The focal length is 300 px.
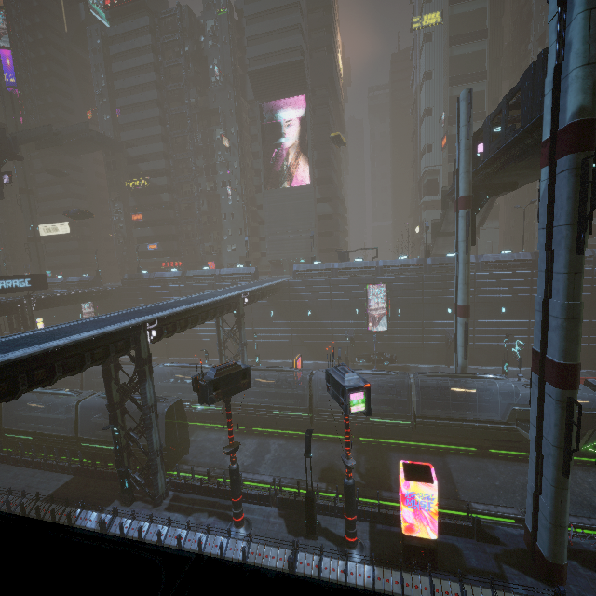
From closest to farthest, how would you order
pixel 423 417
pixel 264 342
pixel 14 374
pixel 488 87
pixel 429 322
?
pixel 14 374
pixel 423 417
pixel 429 322
pixel 264 342
pixel 488 87

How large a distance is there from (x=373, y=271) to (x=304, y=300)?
1028 cm

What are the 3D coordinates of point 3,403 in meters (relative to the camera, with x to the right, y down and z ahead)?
(-25.25, 9.06, 25.53)

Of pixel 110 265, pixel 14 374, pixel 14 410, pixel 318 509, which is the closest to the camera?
pixel 14 374

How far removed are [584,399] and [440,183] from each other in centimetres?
4335

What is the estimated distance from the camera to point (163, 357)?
4984cm

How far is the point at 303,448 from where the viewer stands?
25422 millimetres

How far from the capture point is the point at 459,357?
2622 cm

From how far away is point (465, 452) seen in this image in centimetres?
2370

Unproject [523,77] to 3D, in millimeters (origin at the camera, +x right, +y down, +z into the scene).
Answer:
(12409, -12102, 16375)

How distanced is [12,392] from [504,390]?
30590 millimetres

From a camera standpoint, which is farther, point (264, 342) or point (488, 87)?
point (488, 87)

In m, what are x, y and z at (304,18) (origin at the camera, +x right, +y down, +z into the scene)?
(0.97, -44.63, 47.53)

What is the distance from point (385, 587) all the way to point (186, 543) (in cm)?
1004

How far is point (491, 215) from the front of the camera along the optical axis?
172 feet

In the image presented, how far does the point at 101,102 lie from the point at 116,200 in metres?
18.7

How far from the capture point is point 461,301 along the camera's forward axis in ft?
83.2

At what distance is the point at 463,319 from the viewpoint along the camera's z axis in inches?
1002

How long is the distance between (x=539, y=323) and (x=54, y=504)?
28800mm

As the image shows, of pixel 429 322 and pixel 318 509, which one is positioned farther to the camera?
pixel 429 322

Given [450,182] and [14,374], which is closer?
[14,374]

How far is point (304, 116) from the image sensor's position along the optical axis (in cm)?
6638

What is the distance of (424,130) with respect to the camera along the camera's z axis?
175 feet
